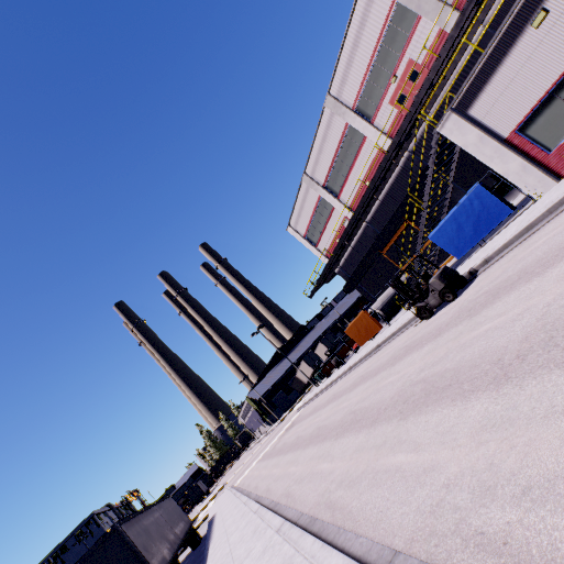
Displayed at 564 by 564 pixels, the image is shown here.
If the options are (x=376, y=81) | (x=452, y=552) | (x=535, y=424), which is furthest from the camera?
(x=376, y=81)

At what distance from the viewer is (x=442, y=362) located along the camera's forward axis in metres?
8.80

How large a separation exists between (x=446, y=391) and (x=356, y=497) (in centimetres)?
271

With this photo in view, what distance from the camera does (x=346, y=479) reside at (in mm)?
7914

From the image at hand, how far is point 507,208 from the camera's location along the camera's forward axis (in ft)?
49.4

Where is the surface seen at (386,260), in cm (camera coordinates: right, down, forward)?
(997, -204, 3357)

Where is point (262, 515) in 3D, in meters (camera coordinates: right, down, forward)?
(-0.62, 7.50, 11.09)

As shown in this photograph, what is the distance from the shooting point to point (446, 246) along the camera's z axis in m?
18.2

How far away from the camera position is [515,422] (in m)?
4.33

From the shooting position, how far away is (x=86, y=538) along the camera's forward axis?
72.4m

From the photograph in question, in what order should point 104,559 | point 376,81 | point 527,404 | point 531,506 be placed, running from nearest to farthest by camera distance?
1. point 531,506
2. point 527,404
3. point 104,559
4. point 376,81

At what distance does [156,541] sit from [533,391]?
60.1ft

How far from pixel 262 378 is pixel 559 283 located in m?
71.3

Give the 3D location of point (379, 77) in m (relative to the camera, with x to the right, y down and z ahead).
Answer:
(6.60, -13.68, 24.07)

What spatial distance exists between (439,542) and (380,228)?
2982cm

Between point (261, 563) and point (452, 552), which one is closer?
point (452, 552)

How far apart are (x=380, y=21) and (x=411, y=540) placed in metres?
26.3

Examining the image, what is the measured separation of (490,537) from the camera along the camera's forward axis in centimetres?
325

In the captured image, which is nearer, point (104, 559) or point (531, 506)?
point (531, 506)

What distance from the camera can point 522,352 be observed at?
5621mm

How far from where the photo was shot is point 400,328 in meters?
19.5

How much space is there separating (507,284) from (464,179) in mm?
17414
